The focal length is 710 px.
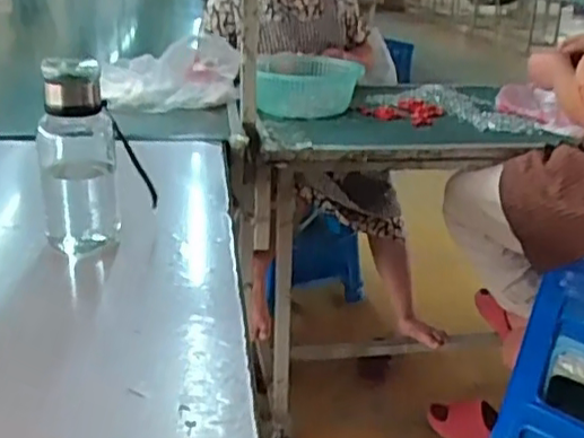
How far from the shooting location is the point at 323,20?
2086 mm

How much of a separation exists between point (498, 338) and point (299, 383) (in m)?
0.583

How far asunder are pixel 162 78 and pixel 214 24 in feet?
1.641

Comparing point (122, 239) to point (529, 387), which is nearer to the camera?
point (122, 239)

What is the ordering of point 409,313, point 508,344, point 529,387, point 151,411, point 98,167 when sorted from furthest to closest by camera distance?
point 409,313, point 508,344, point 529,387, point 98,167, point 151,411

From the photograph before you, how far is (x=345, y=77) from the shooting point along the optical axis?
180.7 centimetres

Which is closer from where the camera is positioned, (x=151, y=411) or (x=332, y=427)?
(x=151, y=411)

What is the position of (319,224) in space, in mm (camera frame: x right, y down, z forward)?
(99, 19, 2589)

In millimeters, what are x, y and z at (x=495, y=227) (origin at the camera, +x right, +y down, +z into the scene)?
(432, 18, 1495)

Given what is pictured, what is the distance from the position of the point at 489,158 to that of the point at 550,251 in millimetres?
248

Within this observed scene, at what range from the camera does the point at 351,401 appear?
199.9cm

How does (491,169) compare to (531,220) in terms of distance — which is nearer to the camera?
(531,220)

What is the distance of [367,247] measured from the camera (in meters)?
2.111

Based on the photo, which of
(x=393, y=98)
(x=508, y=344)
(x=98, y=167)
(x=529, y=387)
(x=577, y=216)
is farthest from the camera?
(x=393, y=98)

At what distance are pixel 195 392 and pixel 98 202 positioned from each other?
0.362 metres

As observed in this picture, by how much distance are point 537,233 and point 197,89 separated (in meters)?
0.884

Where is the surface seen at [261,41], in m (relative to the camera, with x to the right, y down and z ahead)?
(-0.087, -0.509, 2.031)

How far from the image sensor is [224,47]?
1668 mm

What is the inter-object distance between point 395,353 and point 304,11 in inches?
40.64

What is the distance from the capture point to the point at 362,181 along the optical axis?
1.864m

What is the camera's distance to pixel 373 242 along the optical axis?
2.035m

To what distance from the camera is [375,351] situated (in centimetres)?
196.1

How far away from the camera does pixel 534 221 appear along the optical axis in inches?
52.28
